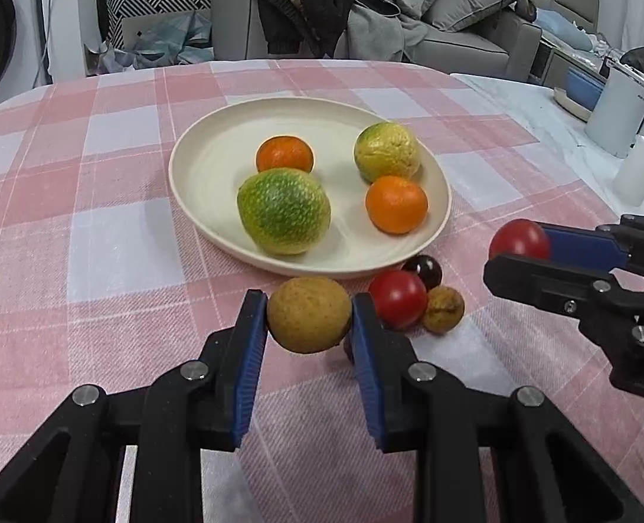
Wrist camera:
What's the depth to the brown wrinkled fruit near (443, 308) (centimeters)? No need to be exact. 18 cm or so.
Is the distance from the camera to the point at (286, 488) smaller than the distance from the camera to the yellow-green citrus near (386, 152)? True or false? true
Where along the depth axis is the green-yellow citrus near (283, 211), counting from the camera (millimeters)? Around 181 mm.
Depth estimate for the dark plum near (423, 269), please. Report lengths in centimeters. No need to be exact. About 20 cm from the camera.
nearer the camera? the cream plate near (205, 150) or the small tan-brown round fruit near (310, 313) Should be the small tan-brown round fruit.
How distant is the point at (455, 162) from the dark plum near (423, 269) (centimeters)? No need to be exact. About 17 cm, straight-line.
